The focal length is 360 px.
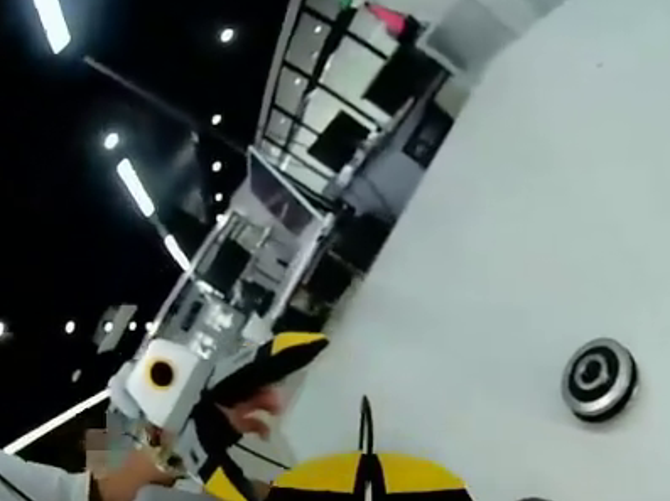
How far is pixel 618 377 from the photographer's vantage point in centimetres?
11.8

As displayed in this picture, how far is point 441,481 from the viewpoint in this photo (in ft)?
0.24

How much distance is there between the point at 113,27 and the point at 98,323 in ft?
12.18

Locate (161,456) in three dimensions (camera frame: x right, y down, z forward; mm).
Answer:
(-179, 198, 281)

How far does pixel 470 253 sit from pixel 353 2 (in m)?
3.53

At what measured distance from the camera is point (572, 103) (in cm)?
34.0

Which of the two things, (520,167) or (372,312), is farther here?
(372,312)

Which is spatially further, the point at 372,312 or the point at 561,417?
the point at 372,312

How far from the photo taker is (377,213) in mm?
2574

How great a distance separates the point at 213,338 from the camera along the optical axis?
541.1 centimetres

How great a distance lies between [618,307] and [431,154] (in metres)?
2.16

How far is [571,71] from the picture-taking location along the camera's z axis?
0.39 metres

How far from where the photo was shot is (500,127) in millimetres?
523

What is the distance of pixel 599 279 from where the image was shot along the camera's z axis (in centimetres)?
18.3

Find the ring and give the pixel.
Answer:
[365,429]

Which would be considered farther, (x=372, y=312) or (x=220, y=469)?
(x=372, y=312)

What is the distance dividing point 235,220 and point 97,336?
2.85m

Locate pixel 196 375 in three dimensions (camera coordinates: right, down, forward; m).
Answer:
(-0.122, 0.105, 0.280)
